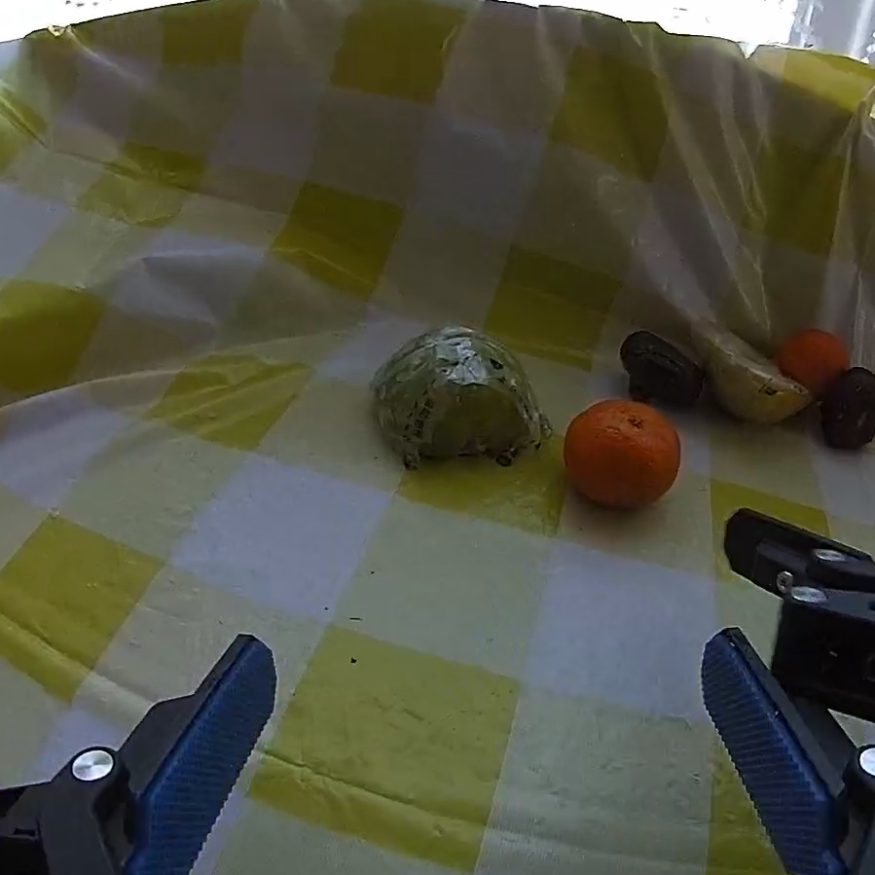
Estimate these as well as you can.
After a quarter turn to the right, which edge would the dark purple round fruit at (856,401) be closer to, the top or bottom?
bottom
Turn this photo 90° to the right: does the dark purple round fruit at (856,401) end up below or above the orange at (623,449)?
below
To approach the orange at (623,449), should a gripper at the image's centre head right or left in the picture?
right
